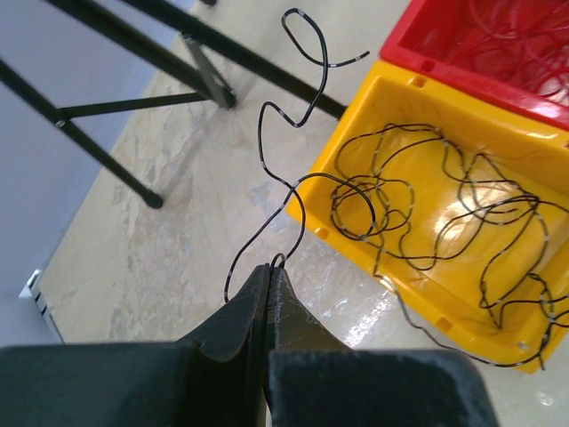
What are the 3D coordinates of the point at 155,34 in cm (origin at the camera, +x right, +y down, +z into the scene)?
(-17.7, -23.9, 45.0)

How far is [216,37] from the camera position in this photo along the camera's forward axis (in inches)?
8.52

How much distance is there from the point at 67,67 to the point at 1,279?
35.2 centimetres

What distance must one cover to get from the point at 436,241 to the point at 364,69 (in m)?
0.165

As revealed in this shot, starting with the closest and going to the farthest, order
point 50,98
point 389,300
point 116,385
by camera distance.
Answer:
point 116,385 < point 389,300 < point 50,98

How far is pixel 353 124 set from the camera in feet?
0.757

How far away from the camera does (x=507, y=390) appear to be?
236 mm

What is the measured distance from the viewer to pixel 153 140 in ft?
1.444

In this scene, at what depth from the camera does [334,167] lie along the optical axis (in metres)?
0.242

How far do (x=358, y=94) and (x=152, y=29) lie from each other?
355mm

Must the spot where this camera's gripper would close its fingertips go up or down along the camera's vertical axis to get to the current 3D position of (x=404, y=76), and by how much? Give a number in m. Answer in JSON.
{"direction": "up", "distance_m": 0.112}

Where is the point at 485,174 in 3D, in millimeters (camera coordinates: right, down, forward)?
(141, -30, 248)

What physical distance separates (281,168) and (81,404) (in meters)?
0.320

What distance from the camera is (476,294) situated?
0.812ft

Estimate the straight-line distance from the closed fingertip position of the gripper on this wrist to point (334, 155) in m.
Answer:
0.116

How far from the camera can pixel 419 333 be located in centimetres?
26.7

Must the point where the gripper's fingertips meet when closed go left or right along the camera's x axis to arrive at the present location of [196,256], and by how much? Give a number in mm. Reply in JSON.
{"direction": "left", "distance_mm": 96}

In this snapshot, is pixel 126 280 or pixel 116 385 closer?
pixel 116 385

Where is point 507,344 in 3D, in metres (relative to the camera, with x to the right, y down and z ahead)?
(0.126, 0.074, 0.199)

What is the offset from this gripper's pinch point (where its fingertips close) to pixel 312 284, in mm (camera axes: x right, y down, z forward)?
(28, 37, 165)

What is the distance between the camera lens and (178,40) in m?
0.441

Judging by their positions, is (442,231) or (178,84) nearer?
(442,231)

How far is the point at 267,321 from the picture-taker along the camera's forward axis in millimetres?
89

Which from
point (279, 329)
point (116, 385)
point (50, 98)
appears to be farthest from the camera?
point (50, 98)

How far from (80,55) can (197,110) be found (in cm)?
16.4

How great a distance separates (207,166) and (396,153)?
8.25 inches

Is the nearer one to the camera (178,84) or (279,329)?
(279,329)
